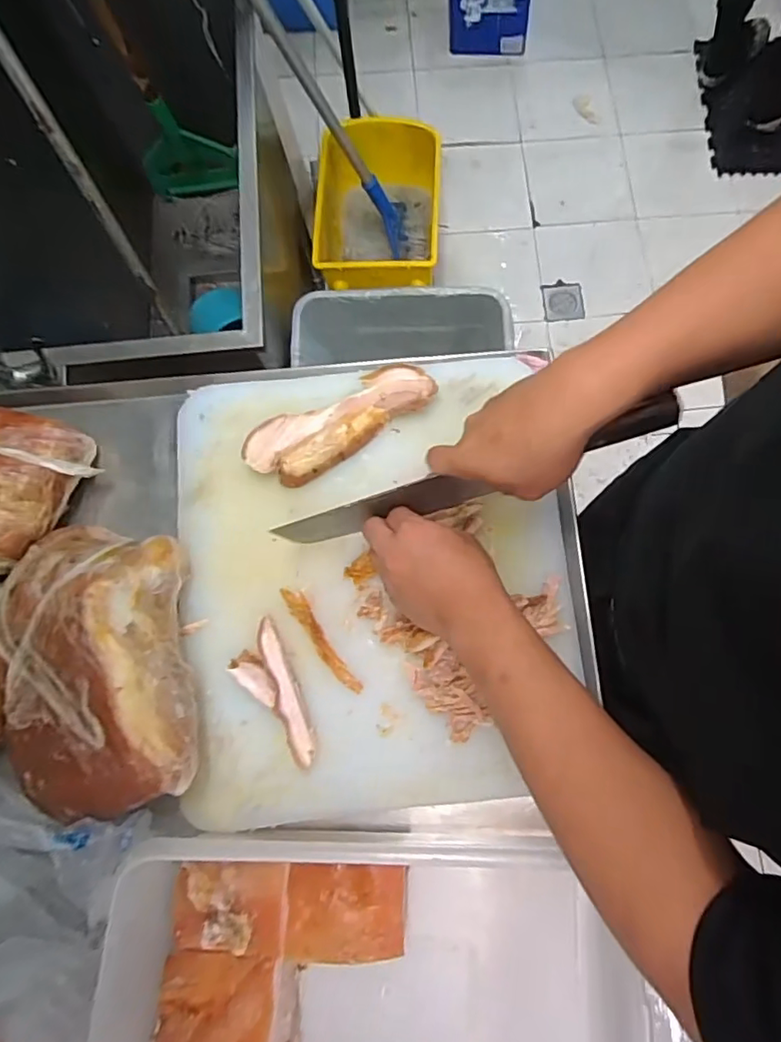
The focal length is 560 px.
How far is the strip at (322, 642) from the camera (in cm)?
48.5
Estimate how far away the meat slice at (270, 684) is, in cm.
46.4
